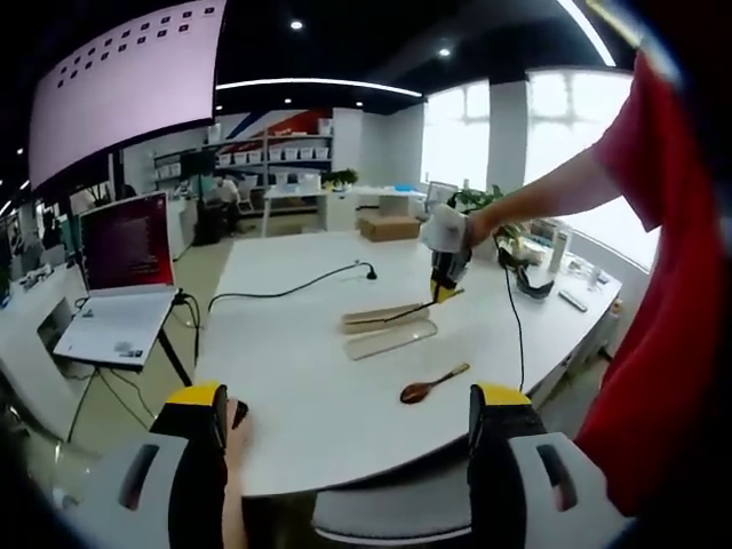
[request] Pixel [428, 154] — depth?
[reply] 439.8 centimeters
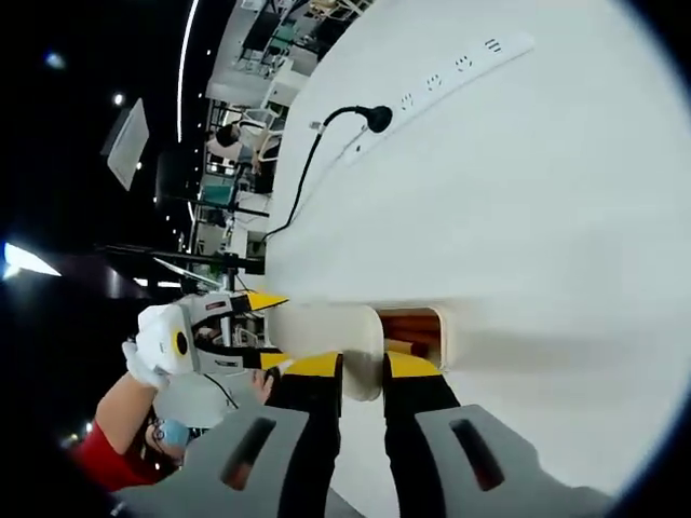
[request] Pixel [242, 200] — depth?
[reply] 201.9 centimeters
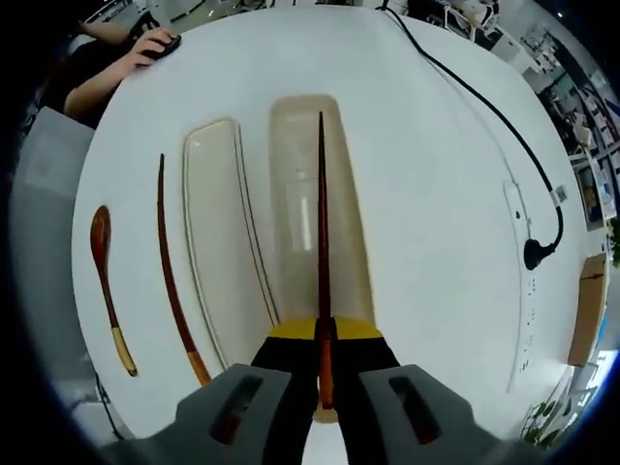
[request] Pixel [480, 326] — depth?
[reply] 13.0 centimeters
